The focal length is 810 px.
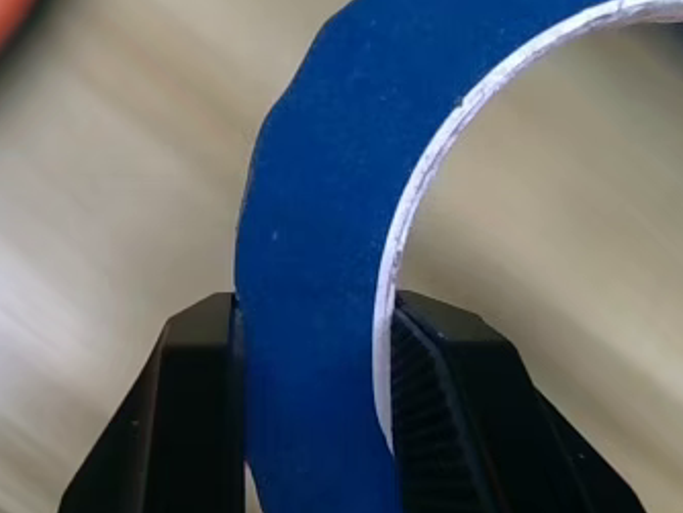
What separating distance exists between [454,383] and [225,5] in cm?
13.6

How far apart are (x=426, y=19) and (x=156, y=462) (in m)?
0.062

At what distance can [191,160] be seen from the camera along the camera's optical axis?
0.182 meters

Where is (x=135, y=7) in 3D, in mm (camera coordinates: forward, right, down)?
(179, -47, -57)

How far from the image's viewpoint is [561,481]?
68mm

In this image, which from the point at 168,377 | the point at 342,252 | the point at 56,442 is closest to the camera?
the point at 168,377

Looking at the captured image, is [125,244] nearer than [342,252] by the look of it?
No

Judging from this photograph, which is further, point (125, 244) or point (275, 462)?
point (125, 244)

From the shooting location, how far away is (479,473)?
0.069m

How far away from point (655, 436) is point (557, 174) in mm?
71

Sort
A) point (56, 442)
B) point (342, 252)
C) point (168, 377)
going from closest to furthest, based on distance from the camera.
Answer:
point (168, 377), point (342, 252), point (56, 442)

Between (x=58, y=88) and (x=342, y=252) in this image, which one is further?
(x=58, y=88)

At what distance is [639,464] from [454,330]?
0.145 meters

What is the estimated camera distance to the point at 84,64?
173 millimetres

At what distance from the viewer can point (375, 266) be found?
98 millimetres

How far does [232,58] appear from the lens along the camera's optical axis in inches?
7.40

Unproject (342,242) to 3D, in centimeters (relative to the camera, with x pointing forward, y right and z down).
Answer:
(9.8, 0.0, -0.2)

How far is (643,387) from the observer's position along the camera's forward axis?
8.55 inches

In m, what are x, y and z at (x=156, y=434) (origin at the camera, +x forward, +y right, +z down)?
(0.068, -0.016, 0.015)

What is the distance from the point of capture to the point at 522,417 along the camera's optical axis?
0.073m

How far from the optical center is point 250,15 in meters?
0.191

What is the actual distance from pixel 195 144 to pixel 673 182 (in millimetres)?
132
